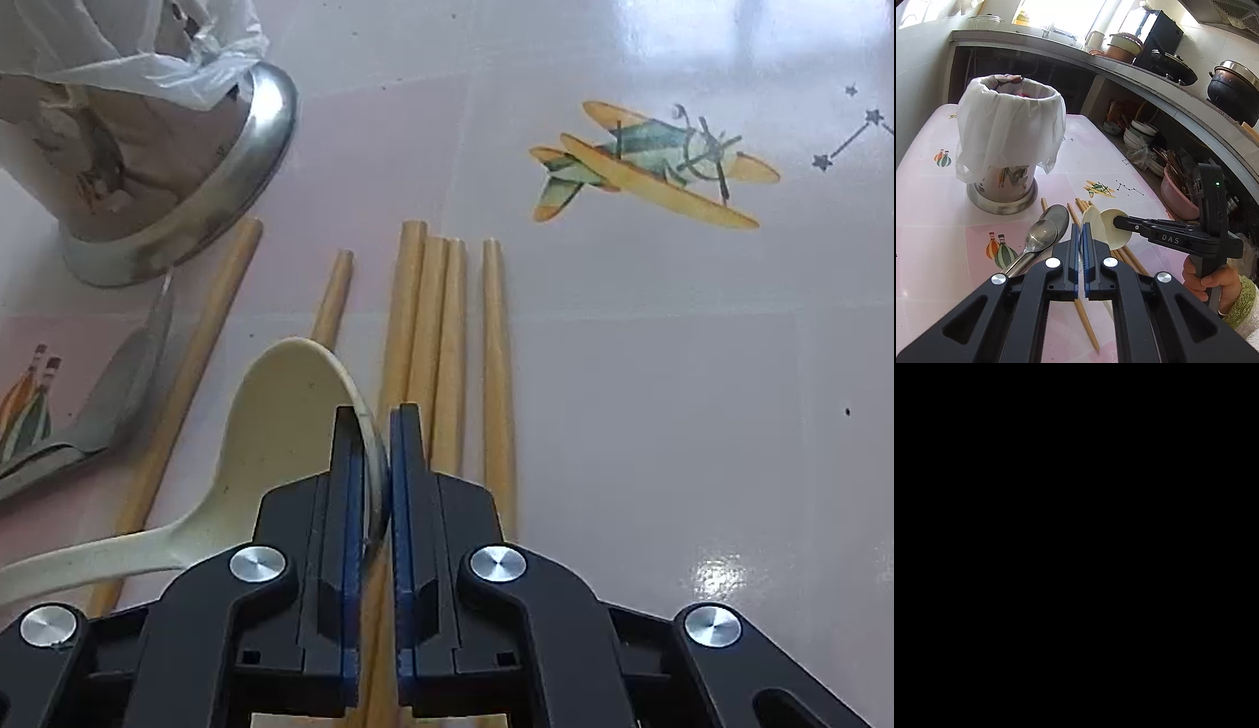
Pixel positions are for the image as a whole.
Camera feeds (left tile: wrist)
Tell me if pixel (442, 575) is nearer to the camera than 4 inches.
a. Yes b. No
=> a
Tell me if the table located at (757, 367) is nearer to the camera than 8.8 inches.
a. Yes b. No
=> a
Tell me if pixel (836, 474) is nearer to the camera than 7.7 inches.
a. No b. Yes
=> b
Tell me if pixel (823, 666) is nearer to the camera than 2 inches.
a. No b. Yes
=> a
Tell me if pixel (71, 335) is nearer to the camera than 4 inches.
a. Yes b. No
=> b
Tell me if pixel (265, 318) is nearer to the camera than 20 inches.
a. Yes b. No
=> a
